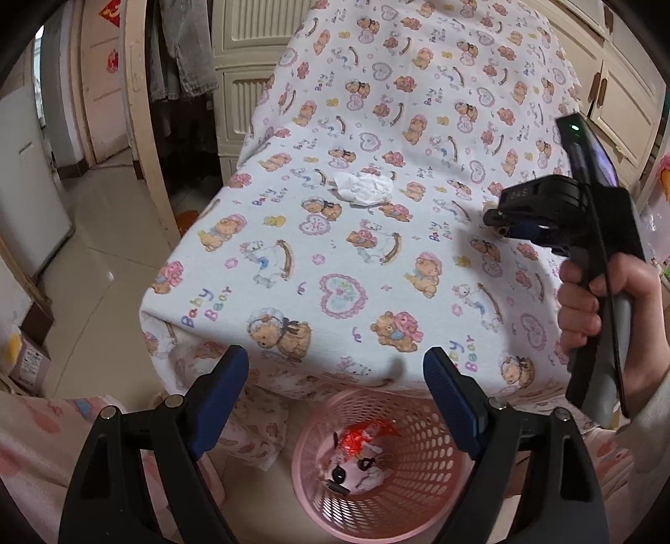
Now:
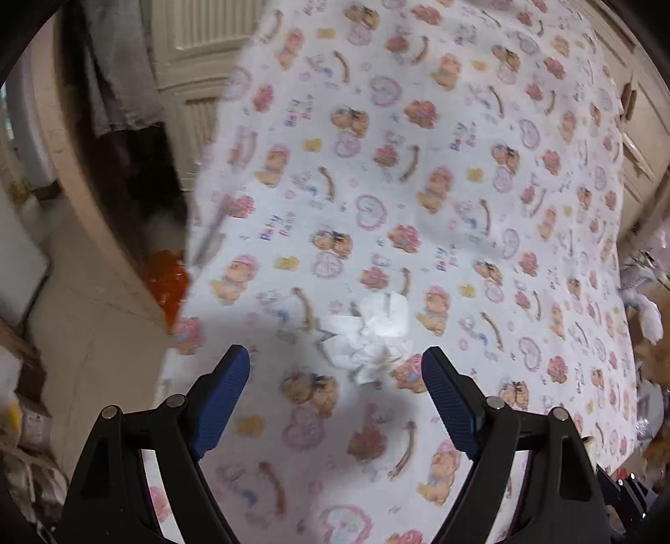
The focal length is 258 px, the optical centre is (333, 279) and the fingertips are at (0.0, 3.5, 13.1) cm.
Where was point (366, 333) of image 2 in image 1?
[362, 178]
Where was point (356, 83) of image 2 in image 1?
[362, 65]
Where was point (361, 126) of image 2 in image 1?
[364, 91]
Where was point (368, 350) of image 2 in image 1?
[363, 183]
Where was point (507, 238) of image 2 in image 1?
[473, 167]
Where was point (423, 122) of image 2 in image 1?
[406, 88]
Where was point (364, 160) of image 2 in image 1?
[366, 112]
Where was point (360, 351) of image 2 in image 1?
[358, 183]
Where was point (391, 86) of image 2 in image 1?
[385, 68]
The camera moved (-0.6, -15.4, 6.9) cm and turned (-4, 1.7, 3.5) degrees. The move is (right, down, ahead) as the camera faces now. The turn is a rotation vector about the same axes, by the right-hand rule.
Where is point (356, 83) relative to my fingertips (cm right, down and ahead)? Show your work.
Same point in image 1: (362, 65)
Lens distortion: too large to triangulate
Depth ≈ 20.1 cm
Right of the camera ≈ 2.2 cm
Down from the camera ≈ -19.6 cm
Offset = (right, down, depth) - fingertips = (2.2, -19.6, 20.1) - (0.0, 3.5, 13.1) = (2.2, -23.1, 7.0) cm
Between the fingers? no
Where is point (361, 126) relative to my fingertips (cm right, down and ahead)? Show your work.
Same point in image 1: (364, 91)
Lens distortion: too large to triangulate
Depth ≈ 22.1 cm
Right of the camera ≈ 2.7 cm
Down from the camera ≈ -15.1 cm
Offset = (right, down, depth) - fingertips = (2.7, -15.1, 22.1) - (0.0, 3.5, 13.1) = (2.7, -18.6, 9.0) cm
Between the fingers? no
